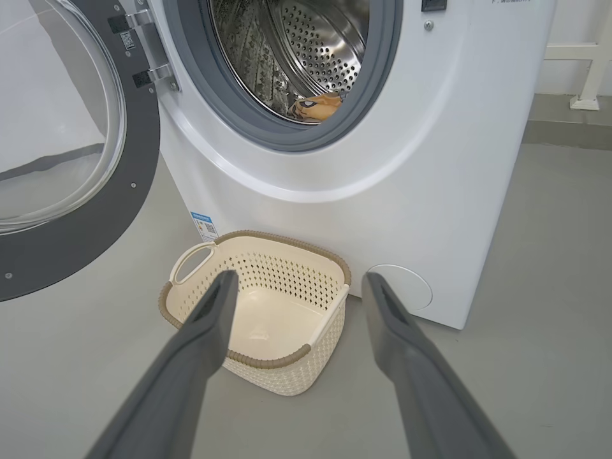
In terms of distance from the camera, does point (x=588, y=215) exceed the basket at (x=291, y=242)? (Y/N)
Y
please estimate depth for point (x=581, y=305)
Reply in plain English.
Somewhere near 20.1 in.
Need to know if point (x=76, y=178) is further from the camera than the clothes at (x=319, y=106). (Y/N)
N
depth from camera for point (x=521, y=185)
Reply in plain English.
It's 31.0 in away.
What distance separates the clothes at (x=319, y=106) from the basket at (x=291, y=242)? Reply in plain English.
That's roughly 9.0 in.
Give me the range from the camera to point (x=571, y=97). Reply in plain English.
Looks like 34.7 in.
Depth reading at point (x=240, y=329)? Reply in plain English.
22.2 in.
